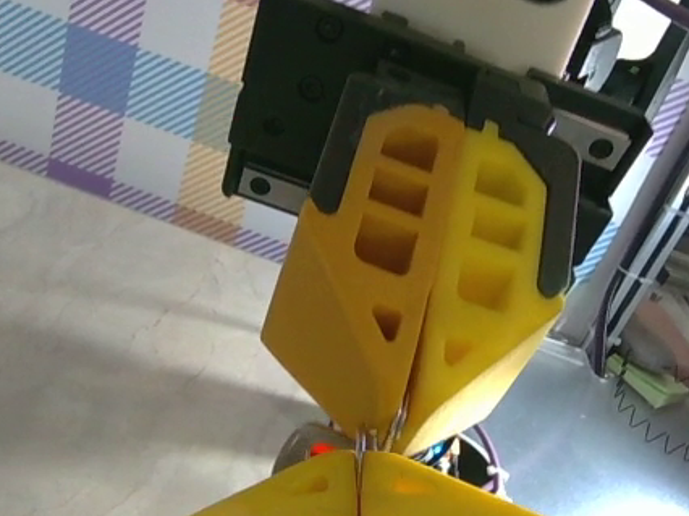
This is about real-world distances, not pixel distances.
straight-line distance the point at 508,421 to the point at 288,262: 56.5 centimeters
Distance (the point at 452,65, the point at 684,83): 64.5 centimeters
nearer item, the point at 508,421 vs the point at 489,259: The point at 489,259
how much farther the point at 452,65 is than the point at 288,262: 2.9 centimeters
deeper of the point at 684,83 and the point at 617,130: The point at 684,83
